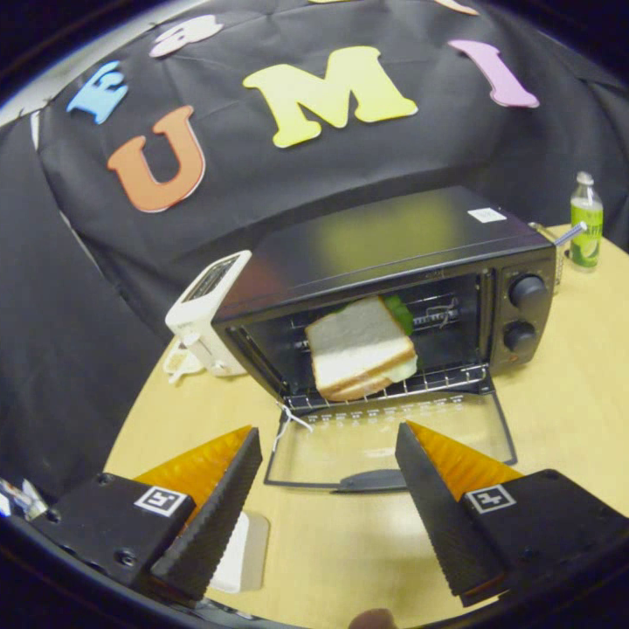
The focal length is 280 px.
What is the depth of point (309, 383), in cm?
34.2
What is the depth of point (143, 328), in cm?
81.6
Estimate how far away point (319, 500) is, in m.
0.246
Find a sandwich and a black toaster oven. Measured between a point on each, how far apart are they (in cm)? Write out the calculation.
Sandwich: at (362, 350), depth ~ 27.8 cm
Black toaster oven: at (432, 247), depth ~ 22.8 cm
Offset across the image ~ 12.2 cm
Depth offset = 27.8 - 22.8 = 5.0 cm
Straight-line distance = sqrt(offset across the image**2 + depth offset**2) = sqrt(12.2**2 + 5.0**2) = 13.2 cm
